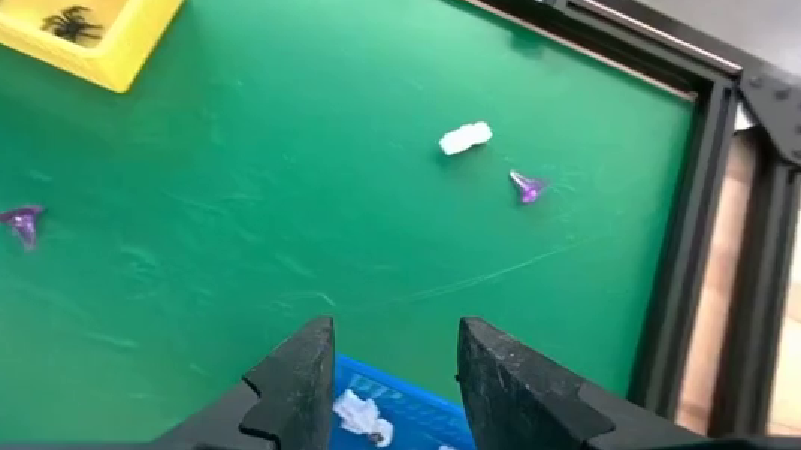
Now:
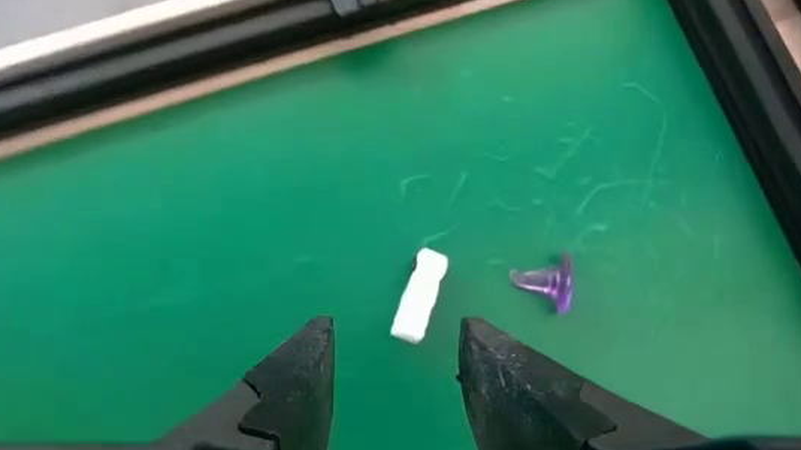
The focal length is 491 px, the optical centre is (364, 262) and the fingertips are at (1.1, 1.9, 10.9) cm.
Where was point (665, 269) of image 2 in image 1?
[587, 229]
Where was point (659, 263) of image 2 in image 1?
[587, 224]
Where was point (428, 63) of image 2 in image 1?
[552, 62]
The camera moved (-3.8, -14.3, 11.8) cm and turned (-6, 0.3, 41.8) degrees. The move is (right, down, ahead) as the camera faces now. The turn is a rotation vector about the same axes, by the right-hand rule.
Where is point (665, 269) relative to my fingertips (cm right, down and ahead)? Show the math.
In image 1: (587, 229)
Lens distortion: small
With the camera's turn undone = (587, 229) rotated by (6, -0.3, -41.8) degrees = (491, 37)
Parallax in y = 37 - 269 = -232 px
Pixels from centre = 37 - 262 = -225 px
Depth = (focal length * move down - pixels from centre * move ahead) / parallax = (491 * (-14.3) - (-225) * 11.8) / (-232) = (-7021.3 - (-2655)) / (-232) = -4366.3 / (-232) = 18.8 cm
Right of the camera ≈ 11.7 cm
Down from the camera ≈ 0.3 cm
Offset = (right, down, depth) - fingertips = (11.7, 0.3, 18.8) - (1.1, 1.9, 10.9) = (10.6, -1.6, 7.9) cm
Between the fingers? no
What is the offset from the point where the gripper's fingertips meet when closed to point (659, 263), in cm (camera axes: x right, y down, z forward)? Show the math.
In image 1: (587, 224)
Lens distortion: small
With the camera's turn undone = (587, 224) rotated by (6, -0.3, -41.8) degrees = (488, 33)
Parallax in y = 33 - 263 = -230 px
Pixels from centre = 33 - 262 = -229 px
Depth = (focal length * move down - pixels from centre * move ahead) / parallax = (491 * (-14.3) - (-229) * 11.8) / (-230) = (-7021.3 - (-2702.2)) / (-230) = -4319.1 / (-230) = 18.8 cm
Right of the camera = (x - centre x) * depth / focal length = (659 - 364) * 18.8 / 491 = 11.3 cm
Down from the camera = (y - centre y) * depth / focal length = (263 - 262) * 18.8 / 491 = 0.0 cm
Offset = (right, down, depth) - fingertips = (11.3, 0.0, 18.8) - (1.1, 1.9, 10.9) = (10.2, -1.9, 7.9) cm
Between the fingers? no
